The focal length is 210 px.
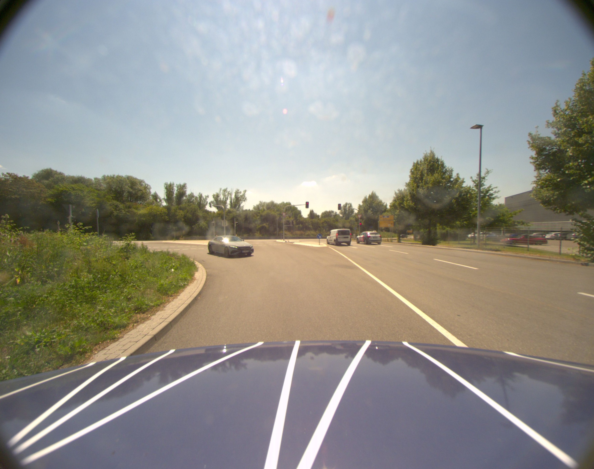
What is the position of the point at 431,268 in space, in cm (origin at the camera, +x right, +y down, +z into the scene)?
(547, 132, 854)

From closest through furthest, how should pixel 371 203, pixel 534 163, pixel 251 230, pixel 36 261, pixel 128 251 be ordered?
pixel 36 261 < pixel 534 163 < pixel 128 251 < pixel 371 203 < pixel 251 230

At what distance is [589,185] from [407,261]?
22.4ft

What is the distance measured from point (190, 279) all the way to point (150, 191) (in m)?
63.6

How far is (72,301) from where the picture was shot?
4.23 metres

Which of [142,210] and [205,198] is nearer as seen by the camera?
[142,210]

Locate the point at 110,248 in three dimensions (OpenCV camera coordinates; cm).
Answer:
(-848, 51, 941)

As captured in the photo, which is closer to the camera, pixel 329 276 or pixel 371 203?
pixel 329 276

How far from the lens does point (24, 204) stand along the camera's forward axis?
31.8 metres

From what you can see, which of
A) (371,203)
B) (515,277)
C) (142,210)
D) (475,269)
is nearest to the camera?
(515,277)

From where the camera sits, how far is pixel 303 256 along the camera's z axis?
14.9 m

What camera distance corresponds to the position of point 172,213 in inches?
1837

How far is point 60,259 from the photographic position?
230 inches

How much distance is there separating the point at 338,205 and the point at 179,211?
36480 mm

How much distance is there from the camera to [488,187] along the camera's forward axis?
91.4 feet

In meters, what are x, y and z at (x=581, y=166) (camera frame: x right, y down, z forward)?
(10.27, -2.54, 7.54)

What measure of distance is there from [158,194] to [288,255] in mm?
55416

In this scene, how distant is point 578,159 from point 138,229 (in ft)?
180

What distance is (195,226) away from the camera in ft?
155

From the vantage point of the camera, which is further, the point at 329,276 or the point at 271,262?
the point at 271,262

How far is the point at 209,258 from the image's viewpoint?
1449cm

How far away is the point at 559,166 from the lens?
850 centimetres

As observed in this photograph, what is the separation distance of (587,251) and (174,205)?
59.3 meters
